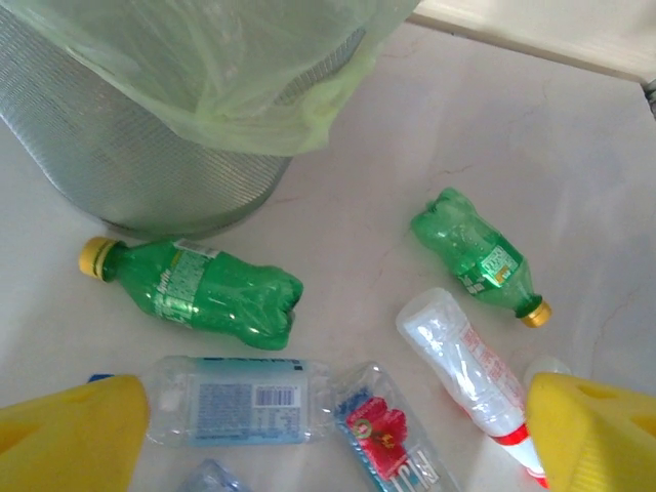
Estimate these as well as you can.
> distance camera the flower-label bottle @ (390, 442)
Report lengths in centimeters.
approx. 28.5 centimetres
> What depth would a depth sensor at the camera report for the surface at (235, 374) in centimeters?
approx. 26.6 centimetres
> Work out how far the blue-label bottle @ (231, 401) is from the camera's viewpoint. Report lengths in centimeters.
approx. 25.9 centimetres
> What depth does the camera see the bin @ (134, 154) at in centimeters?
approx. 20.3 centimetres
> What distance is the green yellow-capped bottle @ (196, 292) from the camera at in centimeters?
approx. 27.3 centimetres
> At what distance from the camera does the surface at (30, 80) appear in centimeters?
approx. 15.5 centimetres
